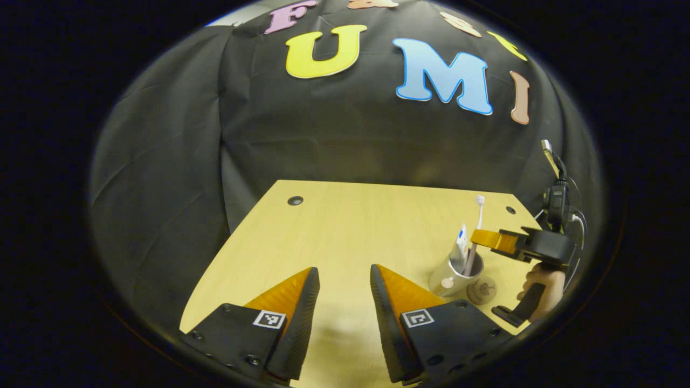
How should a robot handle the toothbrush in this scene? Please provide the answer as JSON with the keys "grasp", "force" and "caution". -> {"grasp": "Hold it by the handle and lift it straight upwards", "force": "gentle but secure", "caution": "Avoid touching the bristles or tipping over its container"}
From the viewpoint of this shot, is the cup seen at (450, 275) under 17 inches away? Answer yes or no. -> yes
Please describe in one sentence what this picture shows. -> A wide-angle view shows black and orange gripper fingers over a pale wooden table, where a second gripper at the right reaches towards a cup holding a toothbrush and a tube, with colourful letters on a dark cloth backdrop behind.
Tell me the distance from the camera to the spot at (335, 130). Use inches. Digits only. -> 25.1
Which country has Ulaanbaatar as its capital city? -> Ulaanbaatar is the capital city of Mongolia.
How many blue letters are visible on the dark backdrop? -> There is one blue letter on the dark backdrop.
